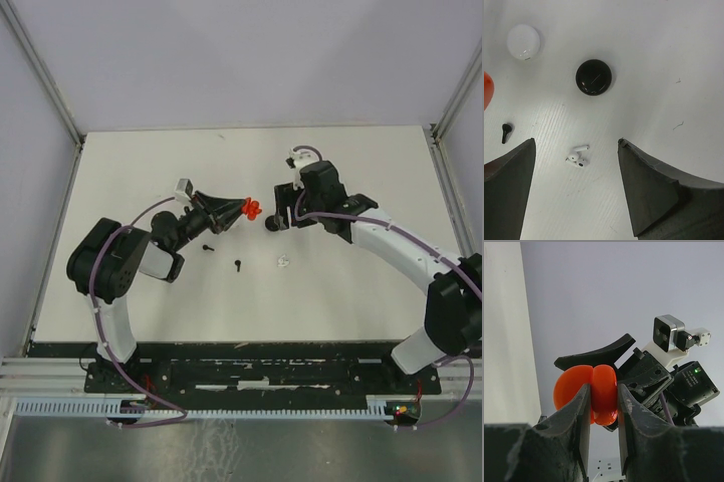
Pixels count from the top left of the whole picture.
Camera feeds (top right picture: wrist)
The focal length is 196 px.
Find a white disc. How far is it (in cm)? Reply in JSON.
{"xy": [523, 42], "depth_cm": 27.4}
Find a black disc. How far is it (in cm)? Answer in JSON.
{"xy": [594, 77], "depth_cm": 25.7}
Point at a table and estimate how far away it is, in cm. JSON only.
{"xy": [669, 40], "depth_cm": 25.5}
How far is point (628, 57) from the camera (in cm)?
26.6
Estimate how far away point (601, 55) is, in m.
0.27
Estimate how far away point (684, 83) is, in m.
0.26
